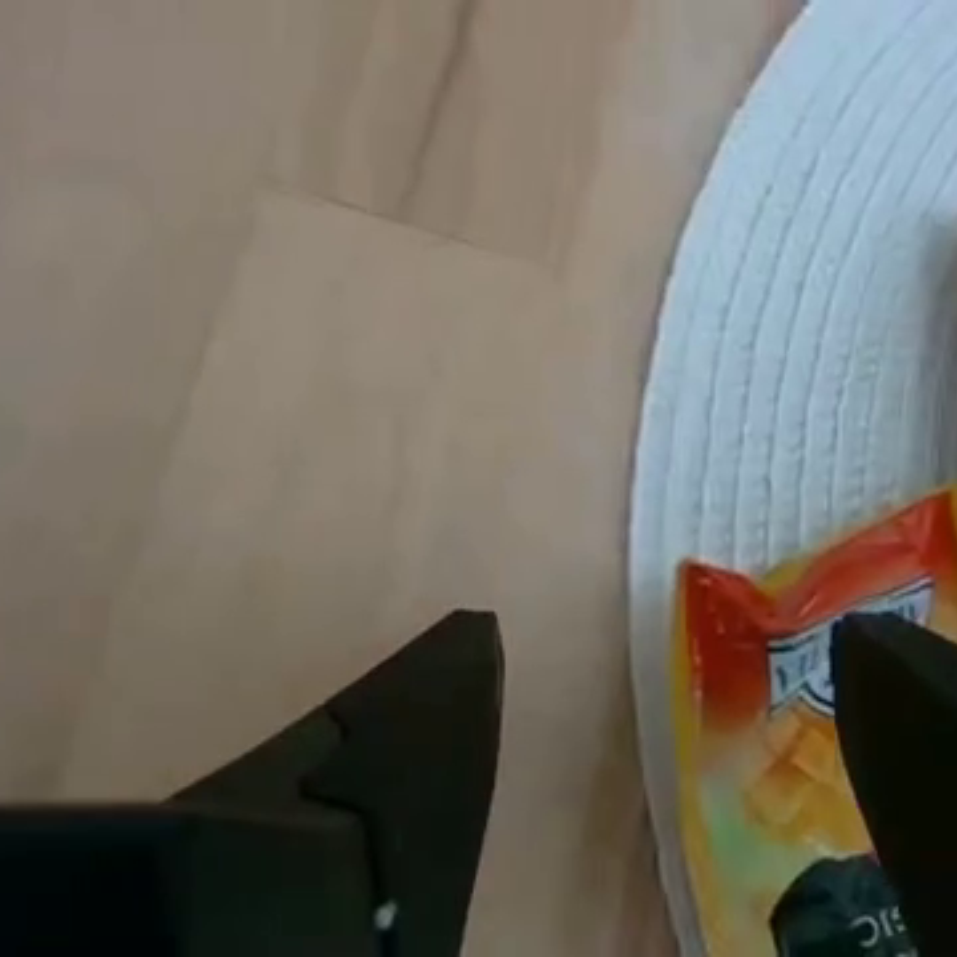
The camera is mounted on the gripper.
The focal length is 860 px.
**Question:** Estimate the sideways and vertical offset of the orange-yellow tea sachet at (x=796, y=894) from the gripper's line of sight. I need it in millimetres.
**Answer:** 18 to the right and 38 down

